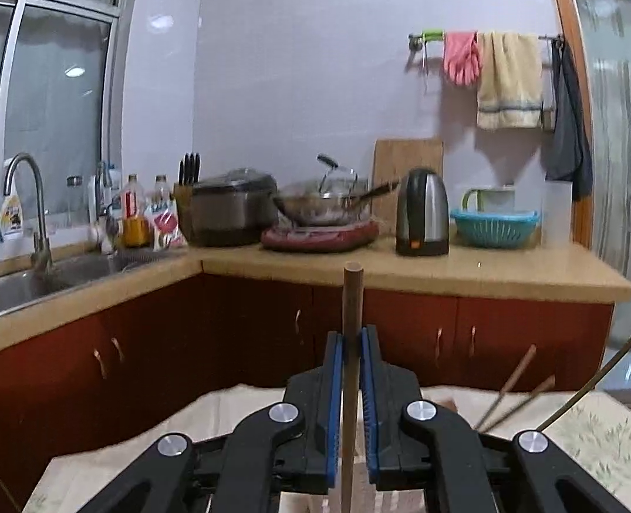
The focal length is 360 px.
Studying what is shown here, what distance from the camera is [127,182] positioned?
1228 millimetres

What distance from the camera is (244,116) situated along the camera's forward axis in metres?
1.53

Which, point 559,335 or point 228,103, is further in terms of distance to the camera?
point 228,103

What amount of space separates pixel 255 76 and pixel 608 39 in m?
1.63

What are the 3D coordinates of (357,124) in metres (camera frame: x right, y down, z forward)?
(0.157, -0.507, 1.319)

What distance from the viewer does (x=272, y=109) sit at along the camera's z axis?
146.3 centimetres

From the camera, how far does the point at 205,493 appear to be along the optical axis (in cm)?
6.6

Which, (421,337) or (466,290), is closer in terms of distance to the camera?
(466,290)

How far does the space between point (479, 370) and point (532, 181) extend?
73.3 cm

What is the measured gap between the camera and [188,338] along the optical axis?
3.258 feet

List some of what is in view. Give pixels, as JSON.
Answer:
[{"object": "chopstick", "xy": [349, 384]}]

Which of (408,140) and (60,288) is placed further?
(408,140)

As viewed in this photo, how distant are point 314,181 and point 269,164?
0.53 meters

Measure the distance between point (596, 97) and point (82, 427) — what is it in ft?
6.76

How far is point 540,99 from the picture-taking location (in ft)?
3.12

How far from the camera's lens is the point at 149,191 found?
1.26 m

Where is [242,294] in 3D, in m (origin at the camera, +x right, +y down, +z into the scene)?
(-0.205, 0.107, 0.994)

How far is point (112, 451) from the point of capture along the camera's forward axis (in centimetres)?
48.4
